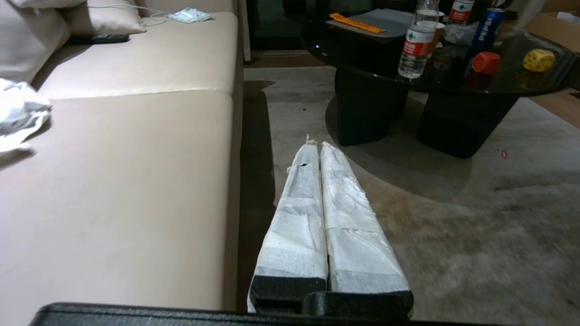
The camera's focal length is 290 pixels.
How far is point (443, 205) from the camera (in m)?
1.030
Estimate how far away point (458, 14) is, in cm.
105.4
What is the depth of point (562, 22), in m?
1.836
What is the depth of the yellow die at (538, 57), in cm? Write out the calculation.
True size ≈ 6.1 cm
Endpoints: (536, 71), (541, 49)
Size in pixels = √((541 − 536)² + (71 − 49)²) = 23 px
Distance = focal length × true size / size in pixels = 290 × 6.1 / 23 = 76.9 cm
